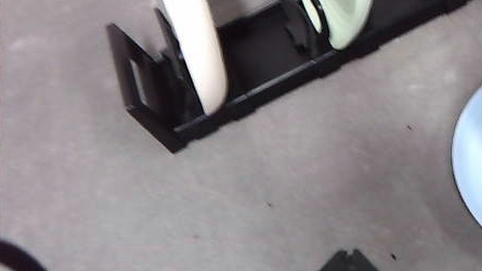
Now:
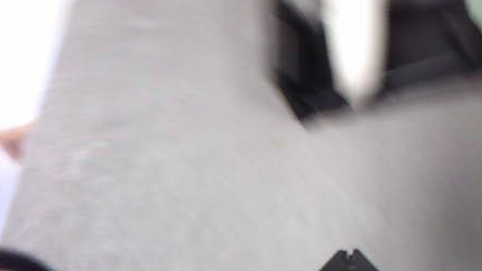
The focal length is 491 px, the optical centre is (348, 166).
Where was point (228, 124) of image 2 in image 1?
[93, 170]
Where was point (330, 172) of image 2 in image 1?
[209, 185]
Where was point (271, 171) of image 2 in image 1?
[149, 201]
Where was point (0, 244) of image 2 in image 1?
out of view
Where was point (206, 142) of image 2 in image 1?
[75, 194]
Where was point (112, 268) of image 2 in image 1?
out of view
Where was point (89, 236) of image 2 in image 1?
out of view
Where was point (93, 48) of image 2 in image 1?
out of view
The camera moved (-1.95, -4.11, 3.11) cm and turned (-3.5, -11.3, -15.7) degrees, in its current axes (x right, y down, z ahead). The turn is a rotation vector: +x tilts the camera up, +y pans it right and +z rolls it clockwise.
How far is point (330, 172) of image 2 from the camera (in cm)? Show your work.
Same point in image 1: (209, 185)
Lens distortion: small
With the camera's turn undone = (209, 185) rotated by (3.5, 11.3, 15.7) degrees = (312, 131)
Parallax in y = 131 − 172 = -41 px
Pixels from centre = 131 − 166 = -35 px
Depth = (focal length × move down − pixels from centre × move ahead) / parallax = (491 × (-4.11) − (-35) × 3.11) / (-41) = (-2018.01 − (-108.85)) / (-41) = -1909.16 / (-41) = 46.6 cm
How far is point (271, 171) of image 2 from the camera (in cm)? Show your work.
Same point in image 1: (149, 201)
Lens distortion: small
With the camera's turn undone = (149, 201) rotated by (3.5, 11.3, 15.7) degrees = (256, 131)
Parallax in y = 131 − 171 = -40 px
Pixels from centre = 131 − 166 = -35 px
Depth = (focal length × move down − pixels from centre × move ahead) / parallax = (491 × (-4.11) − (-35) × 3.11) / (-40) = (-2018.01 − (-108.85)) / (-40) = -1909.16 / (-40) = 47.7 cm
